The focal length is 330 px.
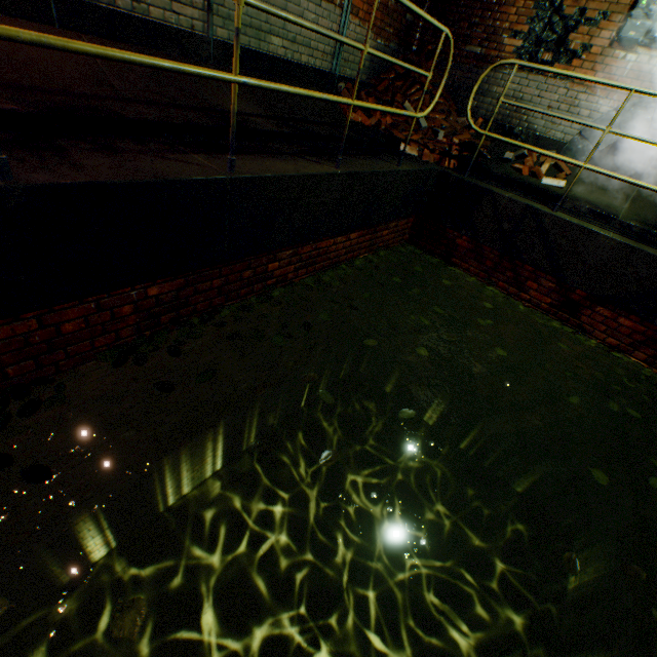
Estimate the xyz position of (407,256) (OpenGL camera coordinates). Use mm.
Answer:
(1344, 1238, -5621)

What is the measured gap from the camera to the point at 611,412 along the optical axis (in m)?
4.51

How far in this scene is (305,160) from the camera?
3.21 metres

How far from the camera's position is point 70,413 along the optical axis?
2.47m

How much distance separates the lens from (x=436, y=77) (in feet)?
20.1

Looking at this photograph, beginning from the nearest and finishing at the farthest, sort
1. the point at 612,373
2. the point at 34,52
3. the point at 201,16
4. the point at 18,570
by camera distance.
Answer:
1. the point at 34,52
2. the point at 18,570
3. the point at 201,16
4. the point at 612,373

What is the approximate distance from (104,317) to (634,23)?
7382 mm

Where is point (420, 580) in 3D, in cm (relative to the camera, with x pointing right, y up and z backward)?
(142, -390, -509)

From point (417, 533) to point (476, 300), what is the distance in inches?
160

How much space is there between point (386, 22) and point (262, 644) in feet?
31.2

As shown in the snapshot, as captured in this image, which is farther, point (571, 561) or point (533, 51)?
point (533, 51)

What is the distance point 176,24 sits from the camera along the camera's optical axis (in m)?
3.48

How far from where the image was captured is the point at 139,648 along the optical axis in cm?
373

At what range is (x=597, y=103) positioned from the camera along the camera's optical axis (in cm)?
511

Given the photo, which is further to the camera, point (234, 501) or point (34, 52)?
point (234, 501)

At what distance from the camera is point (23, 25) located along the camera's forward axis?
8.48ft

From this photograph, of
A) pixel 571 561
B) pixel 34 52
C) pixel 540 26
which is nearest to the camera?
pixel 571 561

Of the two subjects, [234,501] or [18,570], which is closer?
[18,570]

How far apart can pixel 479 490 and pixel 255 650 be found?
14.0 ft

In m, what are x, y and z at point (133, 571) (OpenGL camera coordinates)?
(-2.37, -2.96, -4.01)

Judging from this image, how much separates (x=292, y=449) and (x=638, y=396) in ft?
16.6

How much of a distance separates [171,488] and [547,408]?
549 centimetres

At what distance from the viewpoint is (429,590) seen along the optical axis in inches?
196
